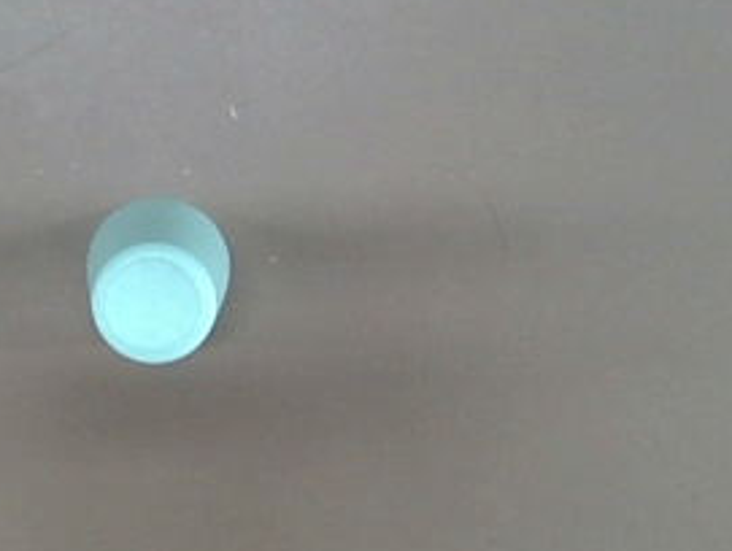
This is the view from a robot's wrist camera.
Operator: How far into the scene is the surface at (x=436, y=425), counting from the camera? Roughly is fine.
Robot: Approx. 0.59 m
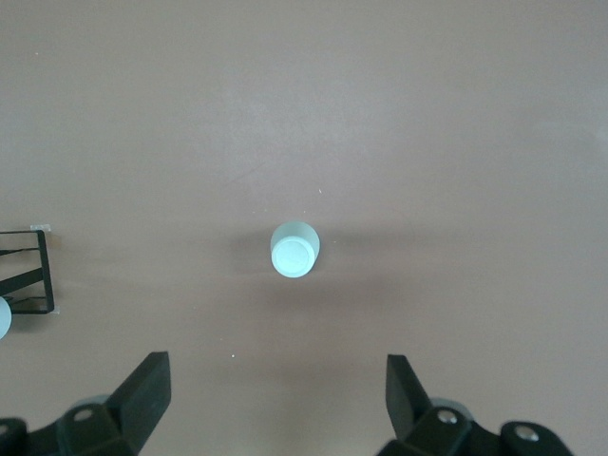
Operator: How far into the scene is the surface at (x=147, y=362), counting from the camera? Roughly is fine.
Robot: Approx. 0.14 m
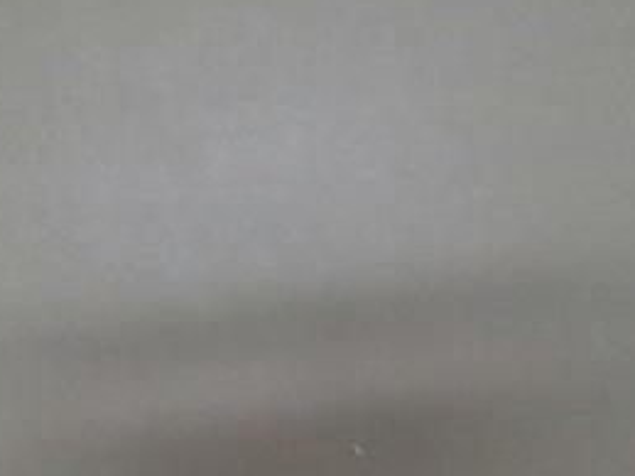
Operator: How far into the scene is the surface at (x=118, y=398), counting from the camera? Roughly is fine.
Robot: Approx. 0.53 m
